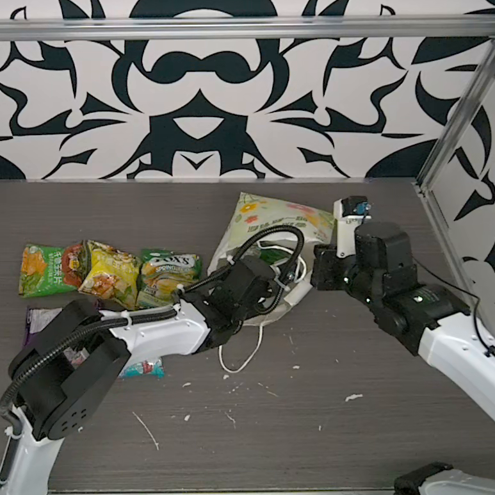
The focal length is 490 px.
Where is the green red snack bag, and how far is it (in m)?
(47, 270), 1.024 m
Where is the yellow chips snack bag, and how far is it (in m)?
(112, 274), 0.978 m
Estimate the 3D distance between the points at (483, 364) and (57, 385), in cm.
44.2
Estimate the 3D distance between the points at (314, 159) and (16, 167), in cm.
76.0
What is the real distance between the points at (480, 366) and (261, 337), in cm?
42.0
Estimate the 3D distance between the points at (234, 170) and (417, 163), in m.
0.472
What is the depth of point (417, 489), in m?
0.650
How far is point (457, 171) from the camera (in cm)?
116.1
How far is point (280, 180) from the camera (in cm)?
127.8
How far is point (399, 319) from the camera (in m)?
0.579
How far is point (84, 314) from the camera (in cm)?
53.3
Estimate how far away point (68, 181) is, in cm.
126.1
